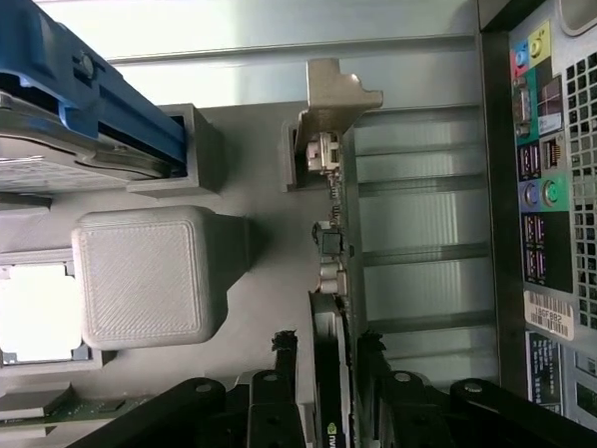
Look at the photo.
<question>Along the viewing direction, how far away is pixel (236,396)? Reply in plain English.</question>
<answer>Along the camera's viewing axis, pixel (236,396) is 10.3 cm out.</answer>
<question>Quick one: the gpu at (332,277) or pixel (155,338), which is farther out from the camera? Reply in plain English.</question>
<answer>Between pixel (155,338) and the gpu at (332,277), the one lying at greater depth is the gpu at (332,277).</answer>
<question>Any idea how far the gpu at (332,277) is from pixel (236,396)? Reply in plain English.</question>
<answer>A string stretched from the gpu at (332,277) to pixel (236,396) would measure 6.1 cm.</answer>
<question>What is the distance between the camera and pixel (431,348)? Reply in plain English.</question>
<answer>Pixel (431,348) sits 22.5 cm from the camera.</answer>
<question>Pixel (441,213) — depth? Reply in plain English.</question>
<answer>The camera sees pixel (441,213) at a depth of 22.4 cm.</answer>
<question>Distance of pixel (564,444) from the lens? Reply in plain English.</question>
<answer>The distance from the camera to pixel (564,444) comes out to 7.4 cm.</answer>
